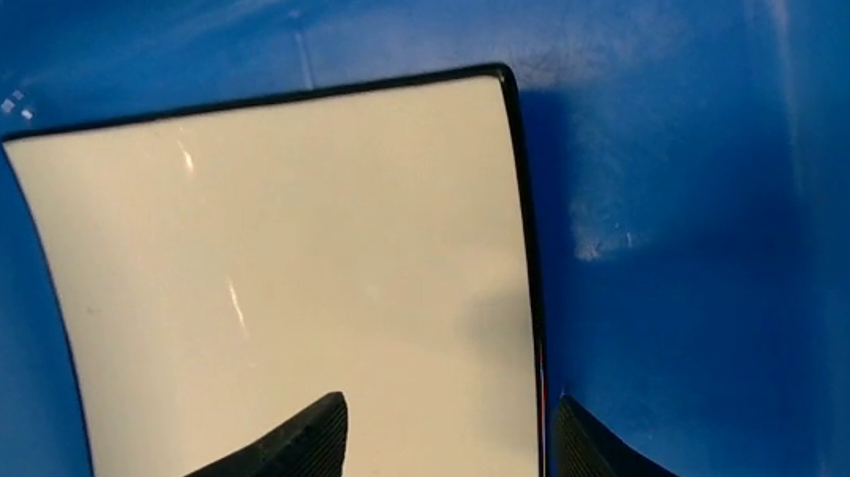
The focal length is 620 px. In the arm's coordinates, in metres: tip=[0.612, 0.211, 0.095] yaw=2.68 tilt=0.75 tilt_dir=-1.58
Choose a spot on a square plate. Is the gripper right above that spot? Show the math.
Square plate: pixel (285, 316)
Where the gripper would land: (519, 355)
Error right in the image ≈ -0.089 m
Error up in the image ≈ 0.007 m
Image right, in the arm's axes = (cos(yaw), sin(yaw)) = (cos(2.68), sin(2.68)) = (-0.895, 0.445)
Image up, in the arm's axes = (-sin(yaw), cos(yaw)) = (-0.445, -0.895)
Move = error right × image right + error up × image up = -0.089 × (-0.895, 0.445) + 0.007 × (-0.445, -0.895) = (0.077, -0.046) m
Target = tip + move = (0.612, 0.211) + (0.077, -0.046) = (0.689, 0.165) m
Distance to move = √(0.077² + (-0.046)²) = 0.090 m
Lined up (within 0.02 m)? 0.090 ≥ 0.02, so no
